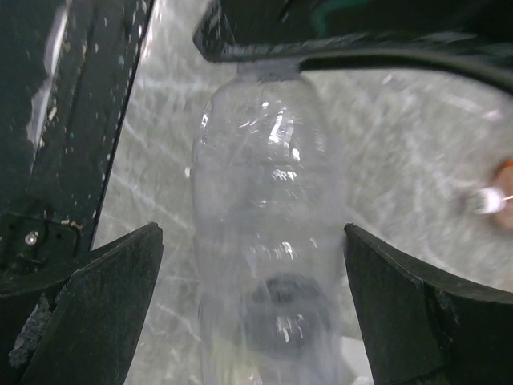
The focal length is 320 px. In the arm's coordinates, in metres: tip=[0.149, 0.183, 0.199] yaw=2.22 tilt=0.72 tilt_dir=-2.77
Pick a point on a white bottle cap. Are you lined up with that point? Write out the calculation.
White bottle cap: at (486, 200)
Spot straight below the gripper: (217, 175)
Error right in the image ~ 0.309 m
Error up in the image ~ -0.033 m
Image right, in the arm's axes = (cos(yaw), sin(yaw)) = (cos(2.22), sin(2.22)) = (-0.605, 0.797)
Image up, in the arm's axes = (-sin(yaw), cos(yaw)) = (-0.797, -0.605)
Move = error right * image right + error up * image up = 0.309 * (-0.605, 0.797) + (-0.033) * (-0.797, -0.605) = (-0.161, 0.266) m
New position = tip + move = (0.149, 0.183) + (-0.161, 0.266) = (-0.012, 0.449) m
Length of the move = sqrt((-0.161)**2 + 0.266**2) = 0.311 m
Lined up (within 0.02 m)? 0.311 >= 0.02, so no
